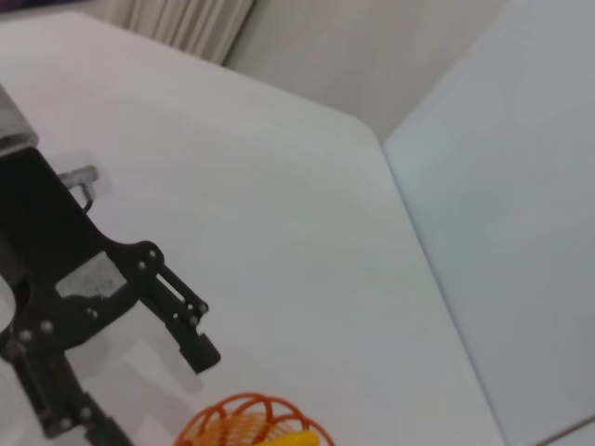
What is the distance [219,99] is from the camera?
0.575 meters

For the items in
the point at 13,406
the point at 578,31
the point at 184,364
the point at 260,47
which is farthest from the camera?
the point at 260,47

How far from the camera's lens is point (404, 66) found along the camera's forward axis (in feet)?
2.838

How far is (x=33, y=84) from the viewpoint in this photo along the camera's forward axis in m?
0.452

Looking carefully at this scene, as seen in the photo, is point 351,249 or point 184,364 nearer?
point 184,364

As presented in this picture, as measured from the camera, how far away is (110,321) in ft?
0.836

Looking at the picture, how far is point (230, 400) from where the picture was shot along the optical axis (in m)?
0.337

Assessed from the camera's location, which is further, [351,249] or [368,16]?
[368,16]

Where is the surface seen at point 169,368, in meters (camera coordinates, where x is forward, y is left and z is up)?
(0.358, 0.085, -0.091)

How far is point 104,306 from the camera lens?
256mm

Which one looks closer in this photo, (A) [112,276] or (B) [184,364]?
(A) [112,276]

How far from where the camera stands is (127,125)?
1.572 feet

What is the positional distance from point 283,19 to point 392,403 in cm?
91.1

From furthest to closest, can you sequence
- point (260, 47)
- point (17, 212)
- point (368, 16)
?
point (260, 47)
point (368, 16)
point (17, 212)

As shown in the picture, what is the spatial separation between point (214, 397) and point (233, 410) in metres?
0.023

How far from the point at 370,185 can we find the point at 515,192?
0.158 meters

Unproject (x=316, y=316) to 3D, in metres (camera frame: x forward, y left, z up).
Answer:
(0.453, -0.011, -0.074)

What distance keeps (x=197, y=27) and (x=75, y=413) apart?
991 mm

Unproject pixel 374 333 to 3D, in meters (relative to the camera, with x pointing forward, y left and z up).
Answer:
(0.475, -0.060, -0.092)

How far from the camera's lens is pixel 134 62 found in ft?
1.766

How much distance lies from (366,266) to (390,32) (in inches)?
20.01

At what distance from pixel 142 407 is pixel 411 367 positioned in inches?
9.11

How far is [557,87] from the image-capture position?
0.512 metres
